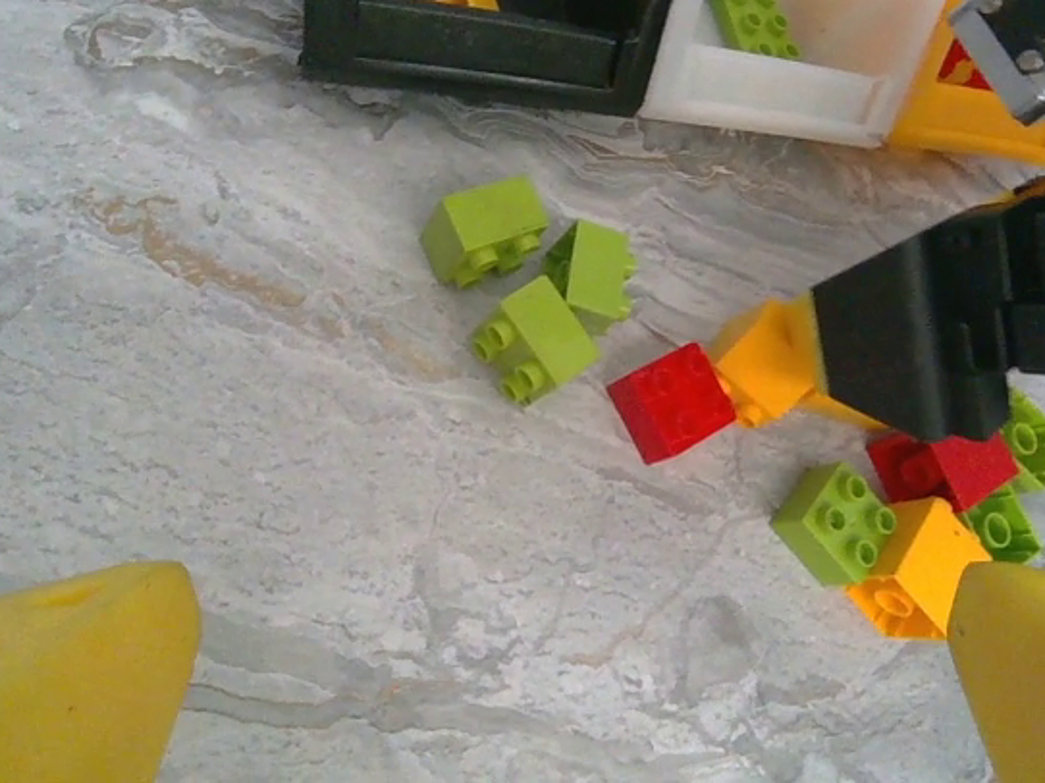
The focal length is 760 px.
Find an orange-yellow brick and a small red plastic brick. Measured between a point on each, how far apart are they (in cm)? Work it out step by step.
Orange-yellow brick: at (907, 594), depth ≈ 26.0 cm
Small red plastic brick: at (671, 402), depth ≈ 25.7 cm
Offset across the image ≈ 10.6 cm
Depth offset = 26.0 - 25.7 = 0.3 cm
Total distance = √(offset across the image² + depth offset²) = √(10.6² + 0.3²) = 10.6 cm
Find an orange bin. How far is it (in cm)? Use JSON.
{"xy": [953, 112], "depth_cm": 33.5}
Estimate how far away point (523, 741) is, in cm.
22.2
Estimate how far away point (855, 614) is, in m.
0.281
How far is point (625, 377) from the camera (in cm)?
25.9
